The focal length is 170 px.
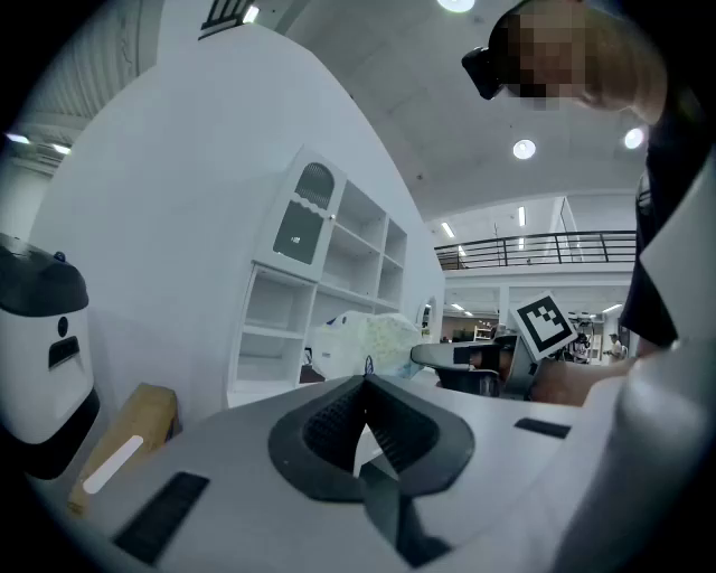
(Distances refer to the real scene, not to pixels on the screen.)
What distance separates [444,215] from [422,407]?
6295 millimetres

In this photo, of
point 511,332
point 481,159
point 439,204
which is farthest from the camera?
point 439,204

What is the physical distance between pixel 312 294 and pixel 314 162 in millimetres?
675

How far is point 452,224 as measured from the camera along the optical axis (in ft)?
17.791

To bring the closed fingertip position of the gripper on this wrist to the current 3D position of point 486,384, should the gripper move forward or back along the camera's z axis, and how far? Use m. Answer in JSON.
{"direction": "forward", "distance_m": 0.047}

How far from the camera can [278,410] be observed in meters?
0.063

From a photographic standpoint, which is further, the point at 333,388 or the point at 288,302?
the point at 288,302

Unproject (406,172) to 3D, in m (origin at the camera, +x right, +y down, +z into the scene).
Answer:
(1.395, -3.529, 4.476)

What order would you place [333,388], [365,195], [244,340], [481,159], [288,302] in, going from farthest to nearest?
1. [481,159]
2. [365,195]
3. [288,302]
4. [244,340]
5. [333,388]

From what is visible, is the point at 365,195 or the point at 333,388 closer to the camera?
the point at 333,388

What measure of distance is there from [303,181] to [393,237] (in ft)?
2.893

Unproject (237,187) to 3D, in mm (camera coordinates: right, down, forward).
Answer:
(-655, -538, 702)

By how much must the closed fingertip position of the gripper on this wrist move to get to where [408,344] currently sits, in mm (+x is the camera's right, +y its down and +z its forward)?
(56, 21, 103)

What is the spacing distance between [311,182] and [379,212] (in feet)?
1.835

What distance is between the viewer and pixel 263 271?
625mm

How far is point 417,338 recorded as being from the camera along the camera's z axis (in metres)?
0.224

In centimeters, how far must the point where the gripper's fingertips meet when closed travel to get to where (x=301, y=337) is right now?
67.2

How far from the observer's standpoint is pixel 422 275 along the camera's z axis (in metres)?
2.047

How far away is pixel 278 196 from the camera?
615mm

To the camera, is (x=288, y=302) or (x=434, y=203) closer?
(x=288, y=302)

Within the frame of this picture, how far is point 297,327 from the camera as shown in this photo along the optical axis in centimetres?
77.8

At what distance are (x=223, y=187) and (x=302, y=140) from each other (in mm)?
687

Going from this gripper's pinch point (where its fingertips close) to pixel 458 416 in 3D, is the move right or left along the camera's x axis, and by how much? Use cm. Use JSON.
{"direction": "right", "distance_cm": 3.2}

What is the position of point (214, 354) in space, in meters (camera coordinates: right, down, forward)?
(-0.692, 0.312, 0.619)

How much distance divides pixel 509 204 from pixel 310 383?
21.701 feet

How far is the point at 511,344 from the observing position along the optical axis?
0.457 ft

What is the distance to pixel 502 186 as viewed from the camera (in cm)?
364.0
